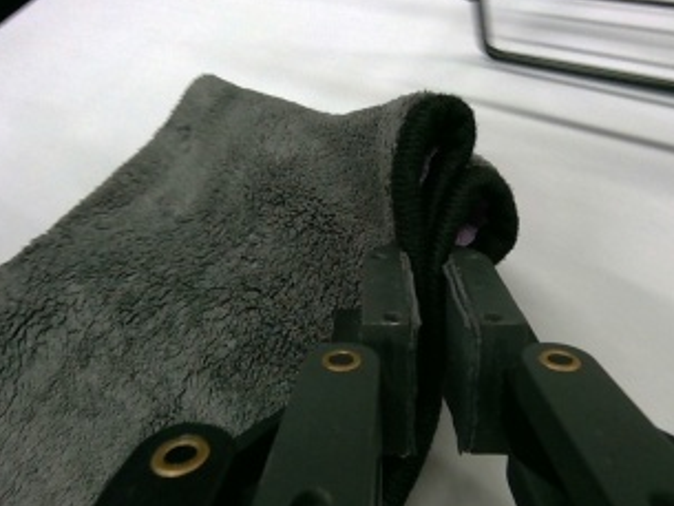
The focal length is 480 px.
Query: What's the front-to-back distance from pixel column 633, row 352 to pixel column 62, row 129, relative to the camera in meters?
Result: 0.159
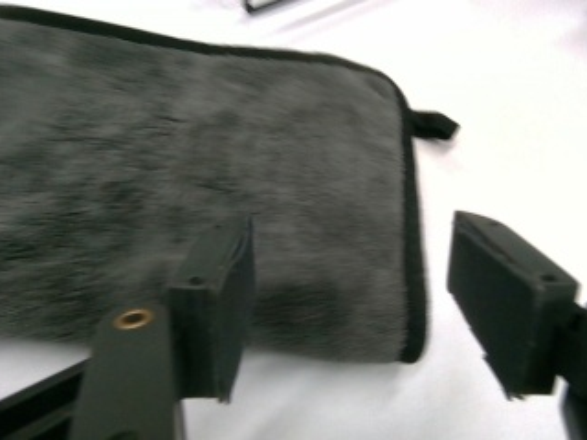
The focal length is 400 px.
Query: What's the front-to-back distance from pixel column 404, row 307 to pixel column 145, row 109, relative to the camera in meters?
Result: 0.036
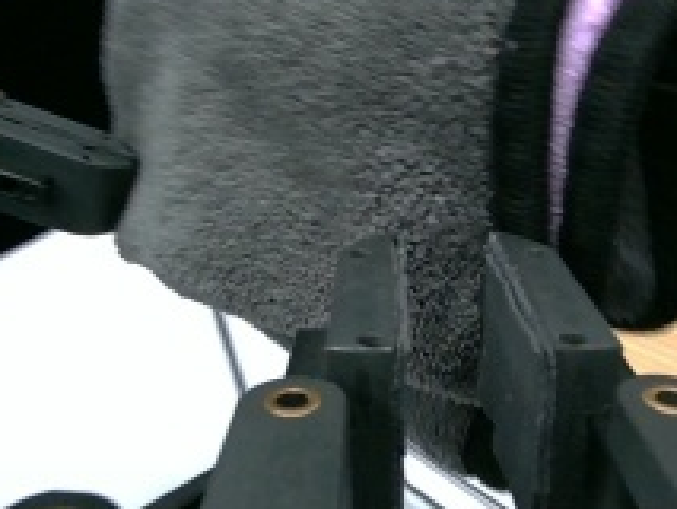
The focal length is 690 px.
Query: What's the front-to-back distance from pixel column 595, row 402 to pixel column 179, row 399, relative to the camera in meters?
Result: 0.368
